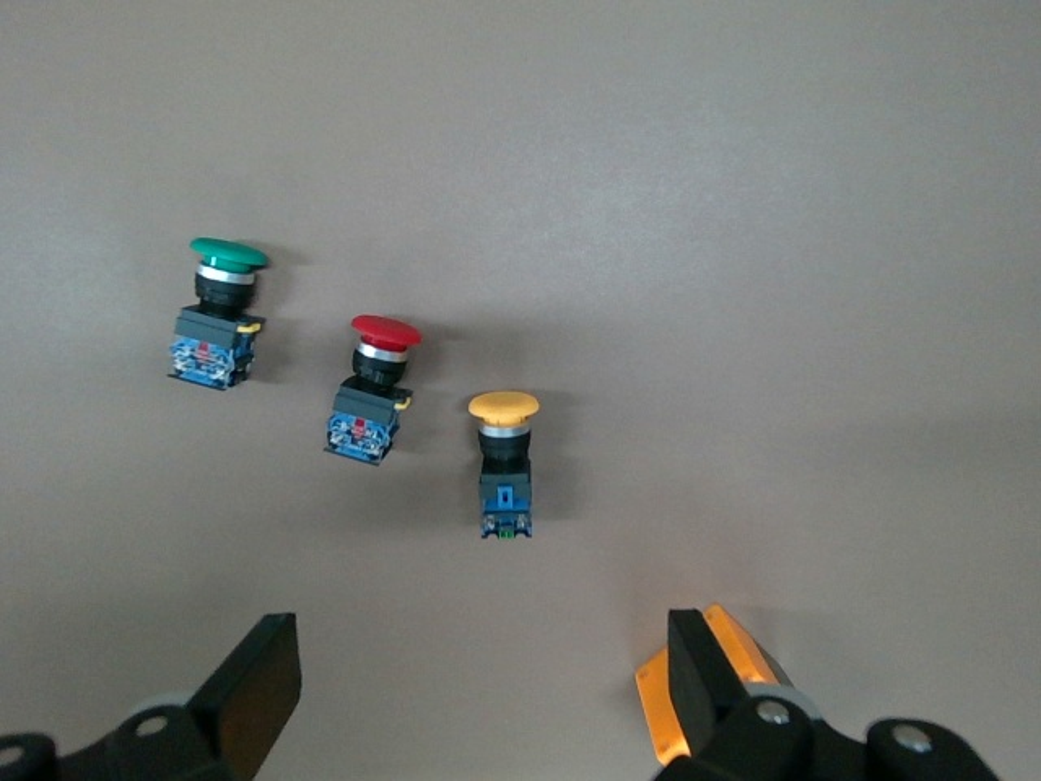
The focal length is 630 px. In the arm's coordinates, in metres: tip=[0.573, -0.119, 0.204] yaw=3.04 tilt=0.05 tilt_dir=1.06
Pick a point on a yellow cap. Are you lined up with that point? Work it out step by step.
Yellow cap: pixel (505, 407)
Where the gripper would land: (507, 447)
Offset right in the picture ≈ -0.001 m
Offset up in the picture ≈ 0.022 m
Picture right, in the arm's axes = (cos(yaw), sin(yaw)) = (cos(3.04), sin(3.04)) = (-0.995, 0.101)
Picture up, in the arm's axes = (-sin(yaw), cos(yaw)) = (-0.101, -0.995)
Move = offset right × picture right + offset up × picture up = -0.001 × (-0.995, 0.101) + 0.022 × (-0.101, -0.995) = (-0.001, -0.022) m
Target = tip + move = (0.573, -0.119) + (-0.001, -0.022) = (0.572, -0.141) m
Distance to move = √((-0.001)² + (-0.022)²) = 0.022 m
Lined up (within 0.02 m)? 0.022 ≥ 0.02, so no
